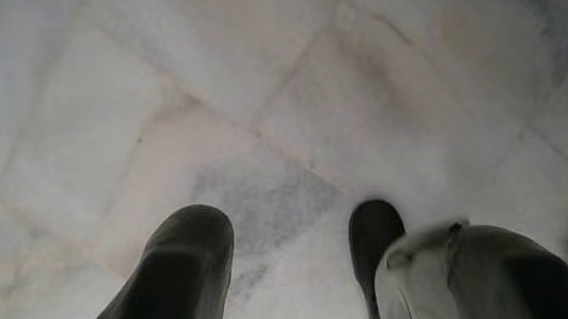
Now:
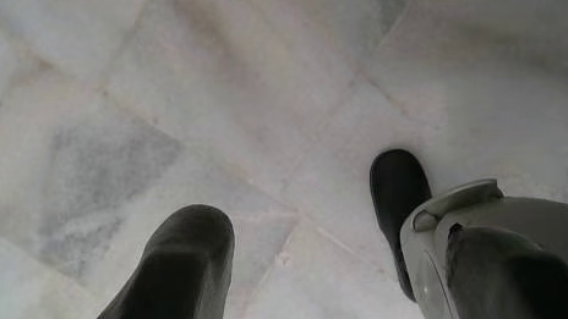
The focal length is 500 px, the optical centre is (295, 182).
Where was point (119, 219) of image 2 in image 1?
[264, 266]
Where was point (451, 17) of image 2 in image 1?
out of view
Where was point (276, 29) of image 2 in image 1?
[445, 78]
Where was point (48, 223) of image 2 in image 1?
hidden
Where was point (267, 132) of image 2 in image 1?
[430, 181]
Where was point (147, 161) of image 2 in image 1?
[299, 207]
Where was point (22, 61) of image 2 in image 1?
[169, 97]
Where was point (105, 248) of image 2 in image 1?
[245, 297]
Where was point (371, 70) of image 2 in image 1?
[541, 123]
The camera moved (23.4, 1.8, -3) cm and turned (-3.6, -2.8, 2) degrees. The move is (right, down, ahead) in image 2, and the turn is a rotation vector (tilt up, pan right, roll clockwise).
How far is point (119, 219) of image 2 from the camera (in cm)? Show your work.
In image 1: (264, 266)
Lens distortion: small
Corrected for the turn = (264, 266) rotated by (3.6, 2.8, -2) degrees = (291, 234)
Disparity in x = 291 - 119 = 172 px
Pixels from centre = 291 - 295 = -4 px
Depth = (focal length · move right - pixels from centre · move ahead) / disparity = (500 · 23.4 - (-4) · (-3)) / 172 = (11700 - 12) / 172 = 11688 / 172 = 68.0 cm
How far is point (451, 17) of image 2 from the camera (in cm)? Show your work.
In image 1: out of view, so can't triangulate
Depth by eye ≈ 59.9 cm
